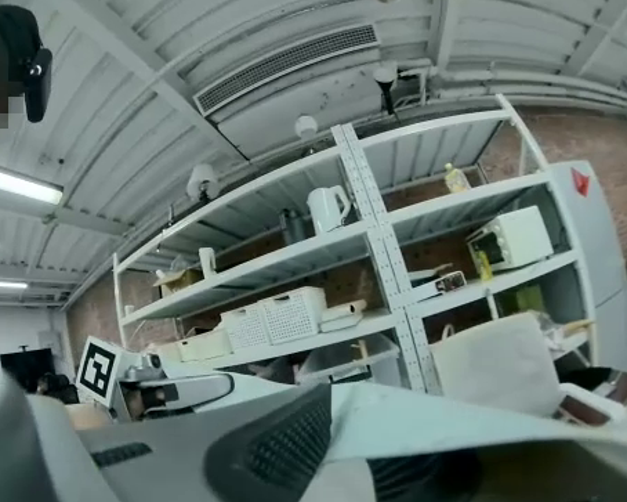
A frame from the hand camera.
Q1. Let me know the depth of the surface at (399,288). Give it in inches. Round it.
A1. 31in

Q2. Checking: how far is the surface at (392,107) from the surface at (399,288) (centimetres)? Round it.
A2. 124cm

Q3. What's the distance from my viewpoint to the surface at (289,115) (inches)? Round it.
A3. 59in

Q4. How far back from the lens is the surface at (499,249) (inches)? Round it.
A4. 31in

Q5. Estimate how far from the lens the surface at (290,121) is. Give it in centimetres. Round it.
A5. 155cm

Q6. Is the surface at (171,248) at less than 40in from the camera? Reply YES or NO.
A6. NO

